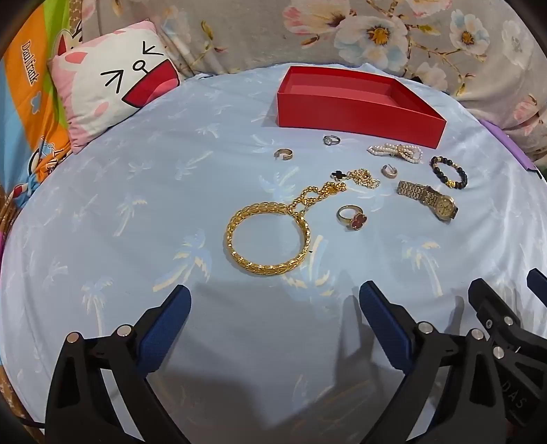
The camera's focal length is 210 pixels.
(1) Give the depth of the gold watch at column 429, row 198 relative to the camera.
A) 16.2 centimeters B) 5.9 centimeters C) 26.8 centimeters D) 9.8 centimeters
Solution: A
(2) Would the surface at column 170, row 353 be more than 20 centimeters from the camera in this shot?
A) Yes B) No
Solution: B
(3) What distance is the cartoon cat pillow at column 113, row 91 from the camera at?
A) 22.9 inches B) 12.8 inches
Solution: B
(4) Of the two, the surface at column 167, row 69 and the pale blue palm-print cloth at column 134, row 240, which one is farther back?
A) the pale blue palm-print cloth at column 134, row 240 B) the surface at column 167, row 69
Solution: B
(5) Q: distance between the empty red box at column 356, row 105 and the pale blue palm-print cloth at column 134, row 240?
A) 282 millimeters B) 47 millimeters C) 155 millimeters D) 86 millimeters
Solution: A
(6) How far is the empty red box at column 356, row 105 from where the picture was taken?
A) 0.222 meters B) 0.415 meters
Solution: A
